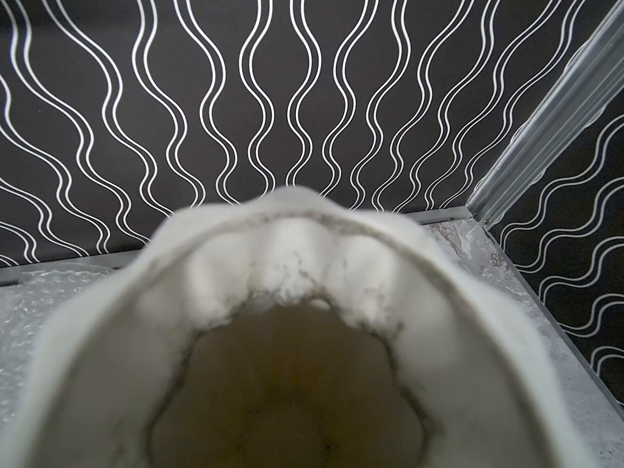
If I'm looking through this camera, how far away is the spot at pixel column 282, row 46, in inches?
approximately 8.3 in

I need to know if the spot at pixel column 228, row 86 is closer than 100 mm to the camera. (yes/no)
no

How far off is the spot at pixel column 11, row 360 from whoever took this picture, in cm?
approximately 22.6 cm

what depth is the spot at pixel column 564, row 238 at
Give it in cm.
approximately 34.6 cm

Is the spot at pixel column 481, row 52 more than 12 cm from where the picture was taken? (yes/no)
yes

